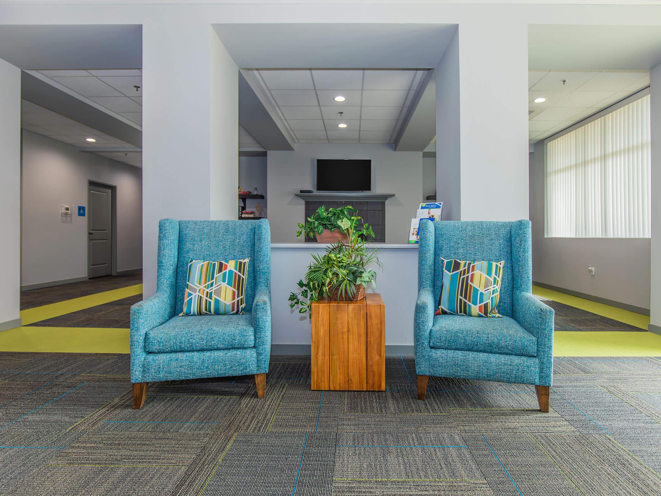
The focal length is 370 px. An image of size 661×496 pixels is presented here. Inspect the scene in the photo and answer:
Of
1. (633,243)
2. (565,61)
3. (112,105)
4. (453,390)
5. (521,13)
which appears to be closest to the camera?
(453,390)

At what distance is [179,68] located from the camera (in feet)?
10.0

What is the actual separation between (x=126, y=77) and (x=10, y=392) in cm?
361

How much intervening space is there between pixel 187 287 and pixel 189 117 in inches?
57.6

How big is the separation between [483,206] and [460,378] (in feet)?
4.83

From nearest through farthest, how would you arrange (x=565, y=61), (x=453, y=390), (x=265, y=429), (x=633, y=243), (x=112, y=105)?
(x=265, y=429), (x=453, y=390), (x=565, y=61), (x=633, y=243), (x=112, y=105)

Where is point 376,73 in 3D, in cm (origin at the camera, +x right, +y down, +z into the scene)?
(53, -200, 428)

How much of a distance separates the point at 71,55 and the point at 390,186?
528 centimetres

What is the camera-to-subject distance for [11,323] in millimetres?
3910

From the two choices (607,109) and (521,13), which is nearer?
(521,13)

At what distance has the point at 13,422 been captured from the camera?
1.94 m

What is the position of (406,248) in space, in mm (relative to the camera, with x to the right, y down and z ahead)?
(592, 4, 2875)

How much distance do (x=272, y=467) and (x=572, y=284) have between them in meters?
5.95

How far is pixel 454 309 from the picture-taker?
2.26m

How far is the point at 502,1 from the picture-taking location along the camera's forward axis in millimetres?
2899

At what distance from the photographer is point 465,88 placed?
2.92m

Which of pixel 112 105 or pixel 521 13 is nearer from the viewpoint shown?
pixel 521 13

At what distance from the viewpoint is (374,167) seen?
7.42 metres

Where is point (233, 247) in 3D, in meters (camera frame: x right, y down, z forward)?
(-0.65, 0.00, 2.57)

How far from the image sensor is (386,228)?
7.41 m

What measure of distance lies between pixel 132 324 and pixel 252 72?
329 centimetres

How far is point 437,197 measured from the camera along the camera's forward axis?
3559mm
